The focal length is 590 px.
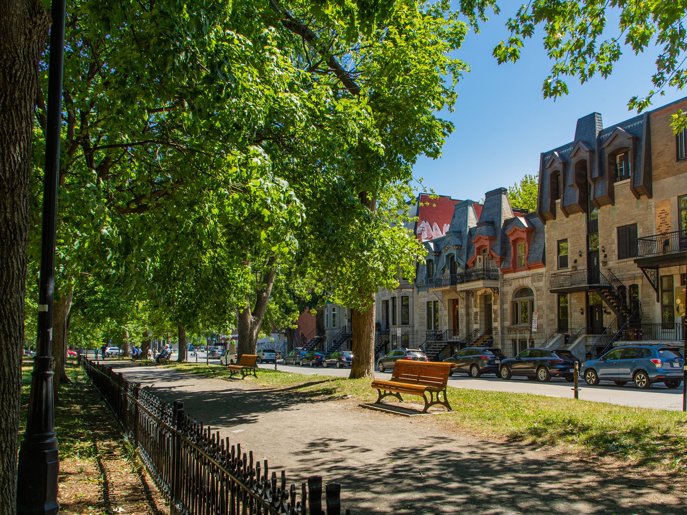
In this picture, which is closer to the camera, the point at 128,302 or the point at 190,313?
the point at 190,313

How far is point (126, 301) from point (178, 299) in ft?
29.8

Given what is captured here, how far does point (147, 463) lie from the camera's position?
8211 mm

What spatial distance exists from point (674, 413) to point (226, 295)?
11.3m

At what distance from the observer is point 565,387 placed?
21.8m

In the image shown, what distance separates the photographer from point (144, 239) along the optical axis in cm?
921

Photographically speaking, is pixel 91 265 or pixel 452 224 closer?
pixel 91 265

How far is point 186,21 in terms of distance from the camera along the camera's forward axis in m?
7.97

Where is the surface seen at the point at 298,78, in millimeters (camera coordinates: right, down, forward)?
(-973, -3963, 13105)

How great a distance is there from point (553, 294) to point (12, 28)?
36466 millimetres

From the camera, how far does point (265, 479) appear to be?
3.47 metres

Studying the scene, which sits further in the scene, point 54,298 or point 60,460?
point 54,298

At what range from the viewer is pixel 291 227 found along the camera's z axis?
12100 millimetres

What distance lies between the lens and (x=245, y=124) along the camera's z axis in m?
9.33

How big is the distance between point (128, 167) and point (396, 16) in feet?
23.8

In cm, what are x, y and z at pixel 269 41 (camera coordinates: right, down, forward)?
(-139, -409, 1126)

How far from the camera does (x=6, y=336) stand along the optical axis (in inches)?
156

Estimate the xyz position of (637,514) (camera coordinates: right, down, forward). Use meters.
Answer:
(2.77, 2.43, 5.40)

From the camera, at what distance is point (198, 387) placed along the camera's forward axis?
70.9 feet

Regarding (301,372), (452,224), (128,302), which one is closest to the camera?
(128,302)

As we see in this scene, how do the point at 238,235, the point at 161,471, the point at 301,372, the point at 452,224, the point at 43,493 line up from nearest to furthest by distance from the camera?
the point at 43,493
the point at 161,471
the point at 238,235
the point at 301,372
the point at 452,224

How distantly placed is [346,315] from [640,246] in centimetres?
3559

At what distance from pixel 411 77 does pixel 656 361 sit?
12960 mm
